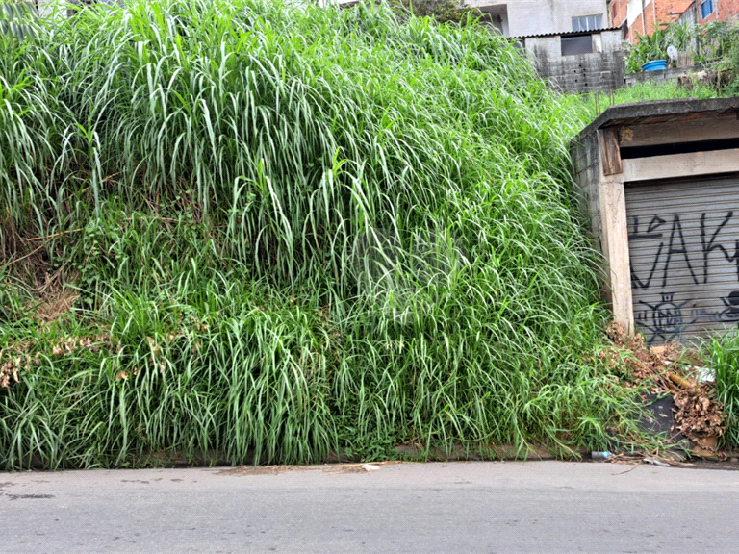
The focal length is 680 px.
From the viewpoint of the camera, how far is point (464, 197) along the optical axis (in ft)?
20.9

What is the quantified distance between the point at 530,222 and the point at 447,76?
8.32 feet

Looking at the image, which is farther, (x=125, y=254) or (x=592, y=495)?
(x=125, y=254)

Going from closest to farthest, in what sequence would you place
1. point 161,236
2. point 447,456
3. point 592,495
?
1. point 592,495
2. point 447,456
3. point 161,236

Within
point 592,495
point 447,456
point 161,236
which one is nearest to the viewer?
point 592,495

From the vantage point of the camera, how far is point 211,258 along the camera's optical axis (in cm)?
584

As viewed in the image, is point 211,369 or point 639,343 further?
point 639,343

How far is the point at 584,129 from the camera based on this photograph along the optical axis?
690 centimetres

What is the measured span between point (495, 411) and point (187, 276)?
2.70 m

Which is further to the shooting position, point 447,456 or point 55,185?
point 55,185

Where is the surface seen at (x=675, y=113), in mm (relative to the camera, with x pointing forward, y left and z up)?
(6196, -2848, 1516)

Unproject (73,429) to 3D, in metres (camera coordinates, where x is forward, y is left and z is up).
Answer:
(5.01, 2.11, -1.09)

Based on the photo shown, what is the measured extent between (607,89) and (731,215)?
7.19 metres

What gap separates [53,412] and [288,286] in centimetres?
197

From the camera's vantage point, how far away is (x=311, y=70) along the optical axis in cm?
626

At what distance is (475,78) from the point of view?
8.24m

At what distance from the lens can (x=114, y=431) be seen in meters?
5.02

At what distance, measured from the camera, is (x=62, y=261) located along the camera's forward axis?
19.7 ft

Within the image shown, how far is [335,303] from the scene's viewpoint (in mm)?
5650

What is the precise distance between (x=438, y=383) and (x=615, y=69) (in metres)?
10.3

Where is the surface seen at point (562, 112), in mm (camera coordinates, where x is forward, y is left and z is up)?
(8146, -2336, 1998)

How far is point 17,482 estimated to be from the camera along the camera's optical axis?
15.4 feet

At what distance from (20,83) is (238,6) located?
237cm
